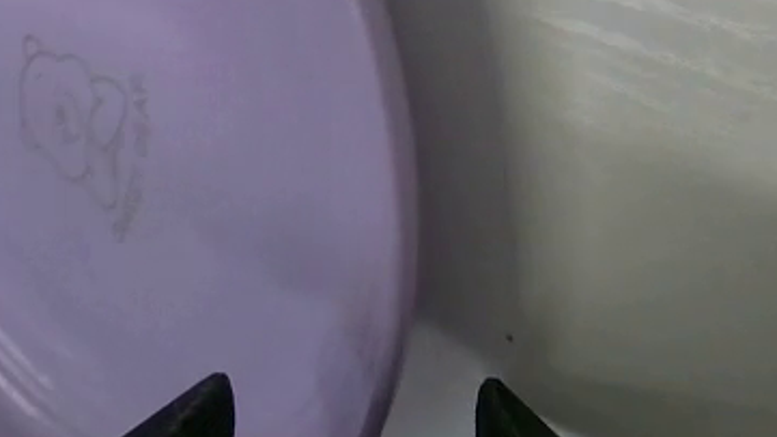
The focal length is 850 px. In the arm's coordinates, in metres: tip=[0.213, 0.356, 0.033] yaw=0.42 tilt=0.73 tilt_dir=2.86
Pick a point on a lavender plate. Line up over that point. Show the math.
Lavender plate: pixel (57, 35)
Where the gripper would land: (372, 381)
Error right in the picture ≈ -0.084 m
Error up in the picture ≈ 0.054 m
Picture right, in the arm's axes = (cos(yaw), sin(yaw)) = (cos(0.42), sin(0.42)) = (0.913, 0.408)
Picture up, in the arm's axes = (-sin(yaw), cos(yaw)) = (-0.408, 0.913)
Move = error right × picture right + error up × picture up = -0.084 × (0.913, 0.408) + 0.054 × (-0.408, 0.913) = (-0.099, 0.015) m
New position = tip + move = (0.213, 0.356) + (-0.099, 0.015) = (0.114, 0.371) m
Length of the move = √((-0.099)² + 0.015²) = 0.100 m
Lined up before the move (within 0.02 m)? 0.100 ≥ 0.02, so no
